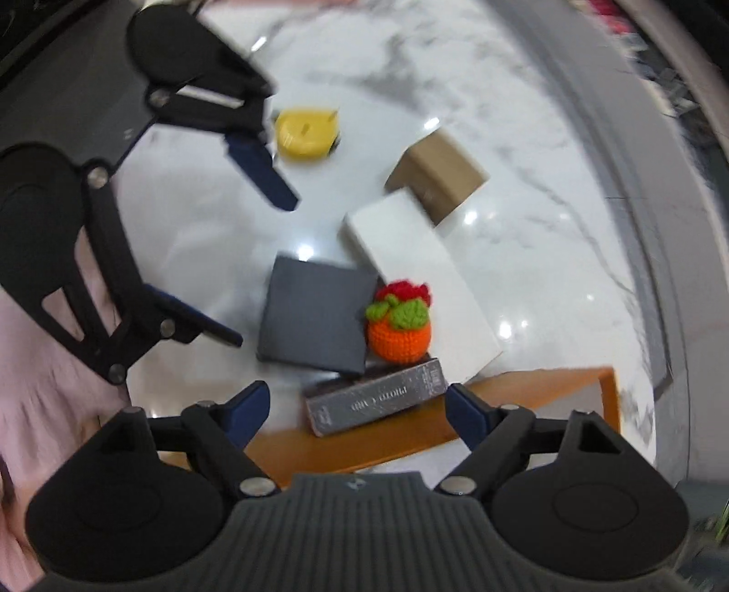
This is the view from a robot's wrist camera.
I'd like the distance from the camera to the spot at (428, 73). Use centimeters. 34.4 cm
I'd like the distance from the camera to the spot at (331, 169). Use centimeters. 28.8 cm
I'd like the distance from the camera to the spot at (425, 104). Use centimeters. 32.9 cm
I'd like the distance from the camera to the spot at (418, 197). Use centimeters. 27.0 cm
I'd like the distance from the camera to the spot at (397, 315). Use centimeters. 20.4 cm
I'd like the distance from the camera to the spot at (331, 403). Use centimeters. 19.7 cm
